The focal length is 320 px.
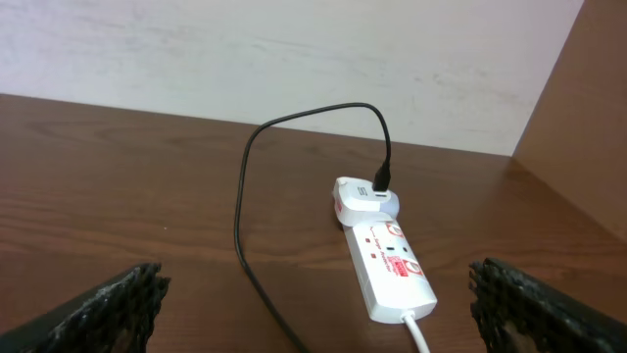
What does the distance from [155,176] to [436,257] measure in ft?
1.18

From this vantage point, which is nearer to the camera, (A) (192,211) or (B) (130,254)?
(B) (130,254)

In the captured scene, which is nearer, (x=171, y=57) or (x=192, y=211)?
(x=192, y=211)

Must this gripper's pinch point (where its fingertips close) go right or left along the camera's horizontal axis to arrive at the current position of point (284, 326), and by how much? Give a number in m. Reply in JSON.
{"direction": "left", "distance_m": 0.021}

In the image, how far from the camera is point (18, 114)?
19.62 inches

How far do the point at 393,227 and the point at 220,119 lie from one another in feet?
1.30

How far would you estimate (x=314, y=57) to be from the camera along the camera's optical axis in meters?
0.55

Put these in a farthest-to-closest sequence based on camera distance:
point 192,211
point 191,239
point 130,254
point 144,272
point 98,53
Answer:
point 98,53 → point 192,211 → point 191,239 → point 130,254 → point 144,272

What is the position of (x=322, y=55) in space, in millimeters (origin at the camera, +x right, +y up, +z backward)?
(21, 207, -549)

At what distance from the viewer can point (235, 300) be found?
0.894ft

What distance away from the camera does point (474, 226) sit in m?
0.42

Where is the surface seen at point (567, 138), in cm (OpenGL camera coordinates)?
(45.5, 6.4, -55.7)

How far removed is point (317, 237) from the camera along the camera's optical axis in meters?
0.36

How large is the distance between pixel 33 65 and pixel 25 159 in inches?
8.46

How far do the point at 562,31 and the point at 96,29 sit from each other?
31.38 inches

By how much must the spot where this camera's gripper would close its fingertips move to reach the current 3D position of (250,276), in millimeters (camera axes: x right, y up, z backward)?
(-56, -59, -200)

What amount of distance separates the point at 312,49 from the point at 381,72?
5.21 inches

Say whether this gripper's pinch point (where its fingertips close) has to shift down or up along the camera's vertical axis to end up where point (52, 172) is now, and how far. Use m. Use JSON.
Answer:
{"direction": "up", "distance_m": 0.038}

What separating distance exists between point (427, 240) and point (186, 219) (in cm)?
28.3

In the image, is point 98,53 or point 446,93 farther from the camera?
point 446,93

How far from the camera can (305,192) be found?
43.1 cm

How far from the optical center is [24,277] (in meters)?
0.26

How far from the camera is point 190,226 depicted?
1.121ft

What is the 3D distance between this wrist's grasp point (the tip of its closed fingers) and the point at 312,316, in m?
0.20

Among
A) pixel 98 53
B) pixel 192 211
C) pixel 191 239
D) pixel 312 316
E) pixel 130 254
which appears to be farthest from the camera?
pixel 98 53

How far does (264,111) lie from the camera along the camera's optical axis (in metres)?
0.59

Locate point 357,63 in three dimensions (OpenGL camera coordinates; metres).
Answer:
(0.082, 0.197, -0.561)
